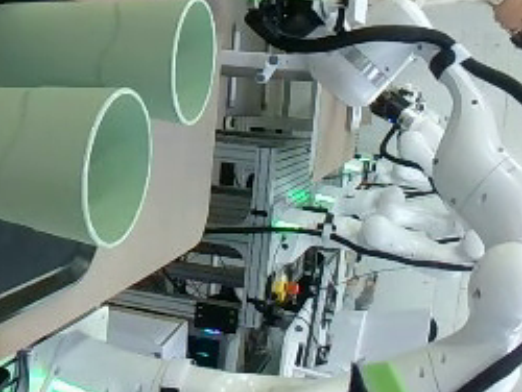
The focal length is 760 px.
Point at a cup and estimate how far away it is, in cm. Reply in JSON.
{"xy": [51, 161], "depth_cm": 37.3}
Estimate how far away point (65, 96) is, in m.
0.39
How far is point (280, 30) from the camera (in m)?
1.01
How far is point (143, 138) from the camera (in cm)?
44.1
